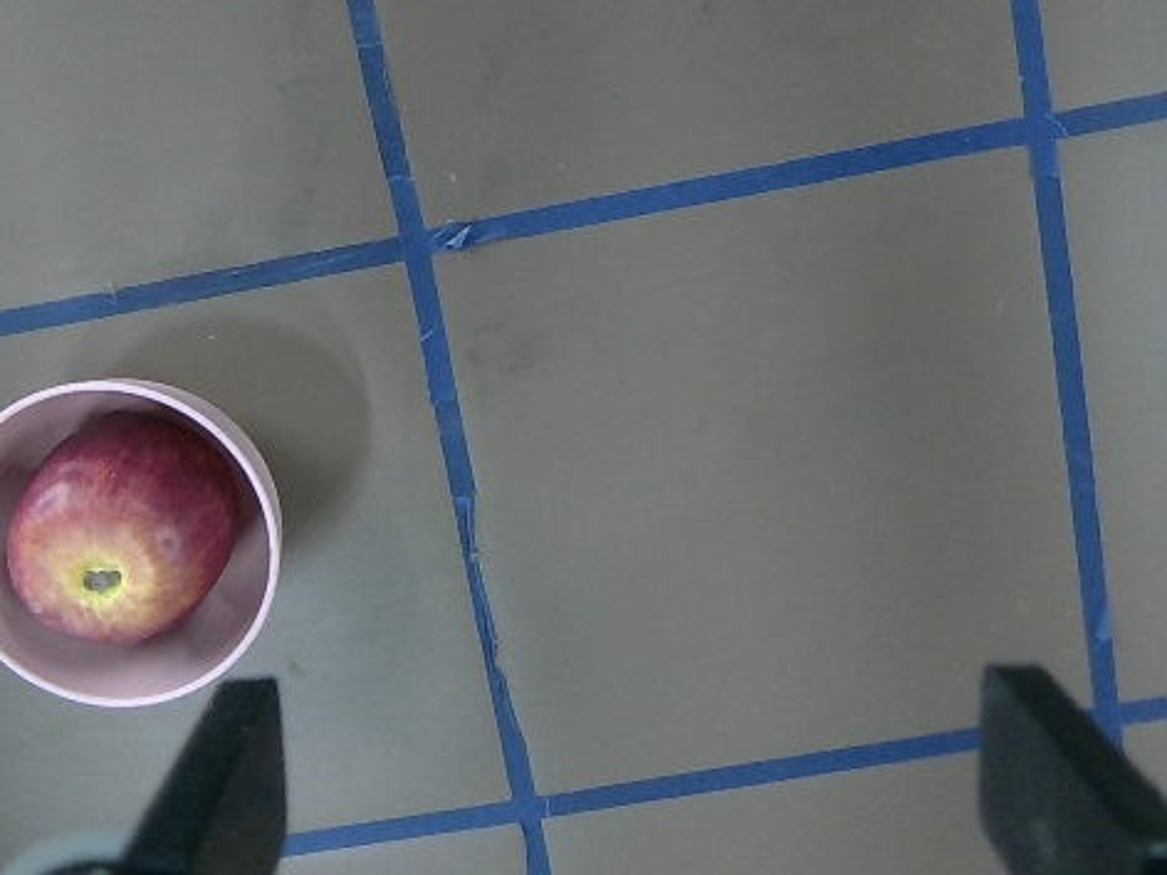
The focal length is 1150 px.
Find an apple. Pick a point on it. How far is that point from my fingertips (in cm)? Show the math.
Where the fingertips would meet: at (624, 699), depth ≈ 16.0 cm
Apple: at (124, 522), depth ≈ 38.1 cm
Ahead = object depth − fingertip depth = 38.1 − 16.0 = 22.1 cm
Right of the fingertips ≈ -14.9 cm
Down from the fingertips ≈ 2.1 cm
Straight-line distance = √(ahead² + right² + down²) = √(22.1² + (-14.9)² + 2.1²) = 26.7 cm
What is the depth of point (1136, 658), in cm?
45.0
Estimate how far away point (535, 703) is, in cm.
46.1
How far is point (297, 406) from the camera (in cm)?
44.3
